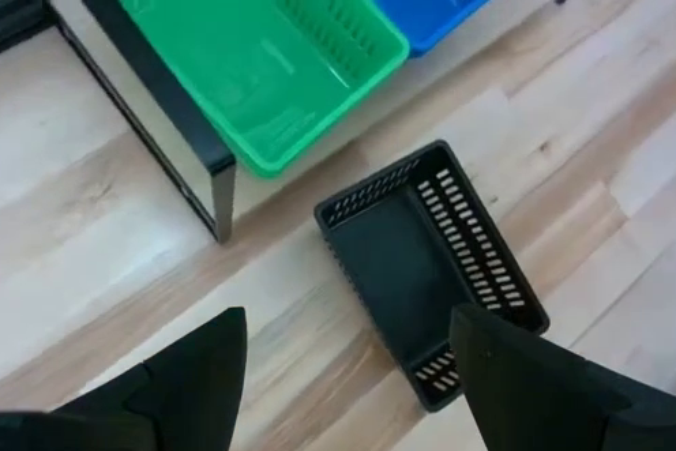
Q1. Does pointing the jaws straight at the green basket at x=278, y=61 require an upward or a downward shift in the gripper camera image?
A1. Up

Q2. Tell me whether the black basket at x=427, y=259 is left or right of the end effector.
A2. Right

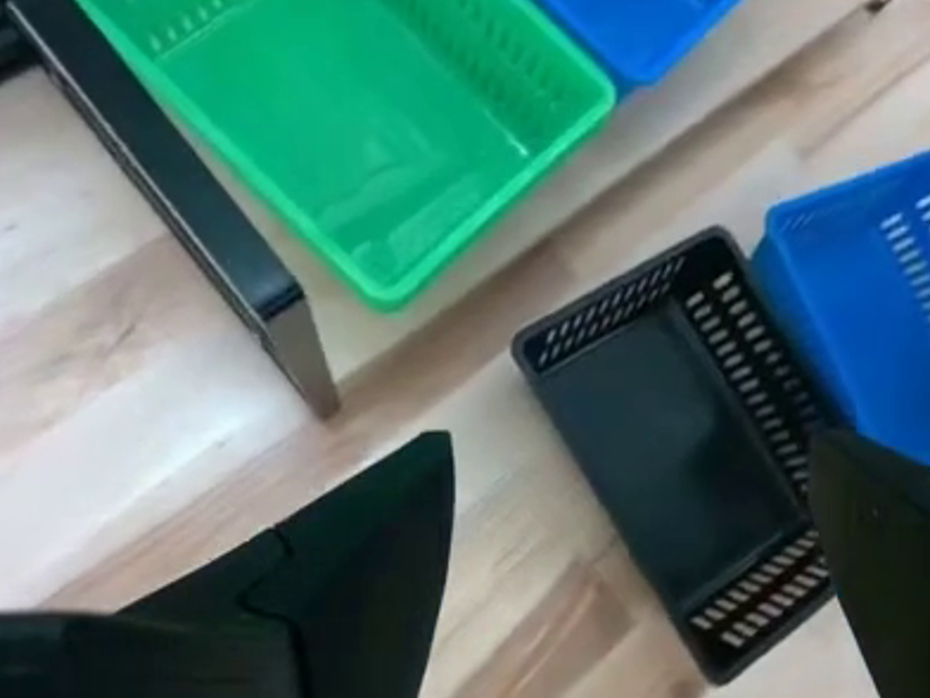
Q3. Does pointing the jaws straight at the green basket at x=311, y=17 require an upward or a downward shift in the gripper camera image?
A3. Up

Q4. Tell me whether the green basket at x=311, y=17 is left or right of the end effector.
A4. Left

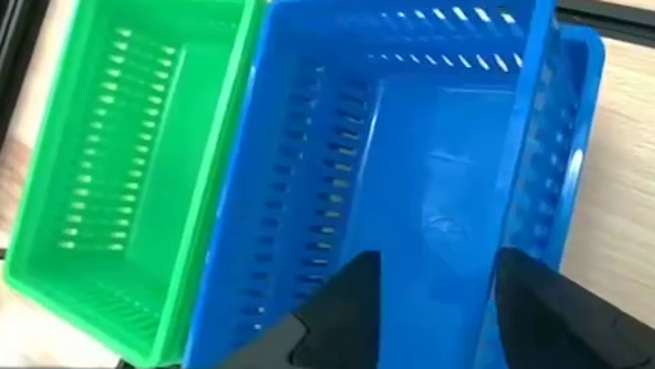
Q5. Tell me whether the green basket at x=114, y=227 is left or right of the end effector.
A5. Left

